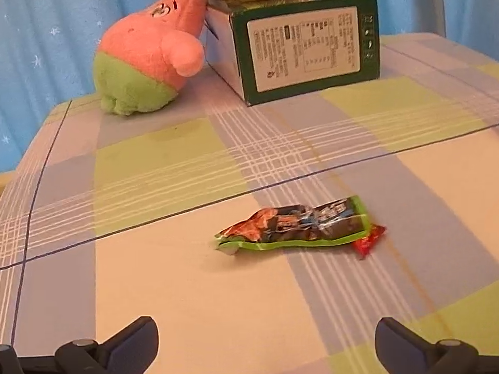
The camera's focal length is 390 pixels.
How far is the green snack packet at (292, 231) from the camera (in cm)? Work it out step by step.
Real size ~ 3.0 cm
Endpoints: (289, 205), (295, 246)
Size in pixels = sqrt((295 - 289)**2 + (246 - 205)**2) = 41 px
Depth = focal length * real size / size in pixels = 390 * 3.0 / 41 = 28.5 cm
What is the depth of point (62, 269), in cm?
29.3
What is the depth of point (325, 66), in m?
0.47
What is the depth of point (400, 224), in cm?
29.2
